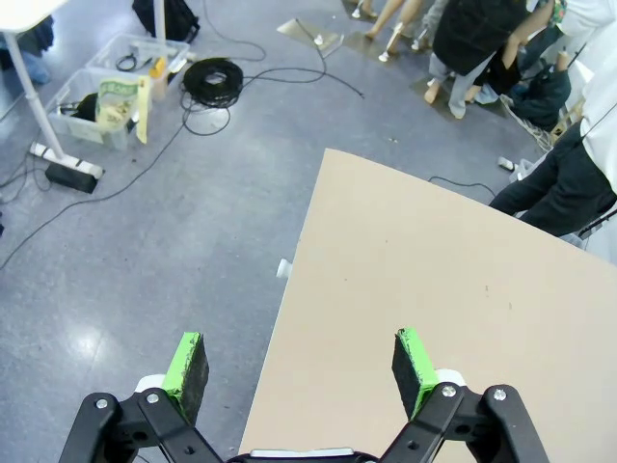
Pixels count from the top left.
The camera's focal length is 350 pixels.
Measure point x=448, y=246 to point x=146, y=174, straight line. Answer in feet. Roughly is fine. Format: JSON
Answer: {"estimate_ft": 4}
depth of point x=287, y=21
Answer in feet. Roughly is fine. Format: JSON
Answer: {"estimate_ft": 7}
Which would the camera see as farther away: point x=448, y=246 or point x=73, y=224? Format: JSON
Answer: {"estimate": "point x=73, y=224"}
What's the depth to point x=146, y=174, in feet? Roughly is fine. Format: JSON
Answer: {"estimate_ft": 5}
Tell me if point x=358, y=50 is farther away than point x=281, y=254. Format: JSON
Answer: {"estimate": true}
